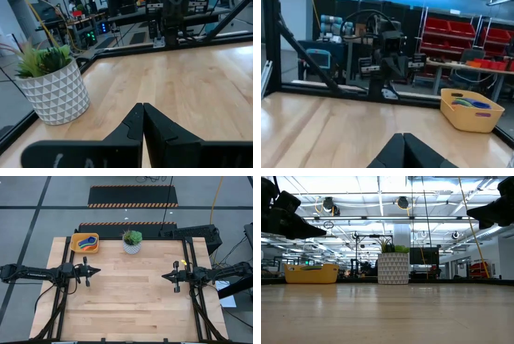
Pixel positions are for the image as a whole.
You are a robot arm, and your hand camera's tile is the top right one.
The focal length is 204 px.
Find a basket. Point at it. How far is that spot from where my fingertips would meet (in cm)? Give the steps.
Where the fingertips would meet: at (401, 141), depth: about 10.9 cm
Basket: at (470, 109), depth: about 56.1 cm
Ahead = object depth - fingertip depth = 56.1 - 10.9 = 45.2 cm
Right of the fingertips: about 23.7 cm
Down from the fingertips: about -1.0 cm
Total distance = sqrt(ahead^2 + right^2 + down^2) = sqrt(45.2^2 + 23.7^2 + (-1.0)^2) = 51.0 cm
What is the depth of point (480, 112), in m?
0.560
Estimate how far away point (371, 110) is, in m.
0.655
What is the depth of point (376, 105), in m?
0.706
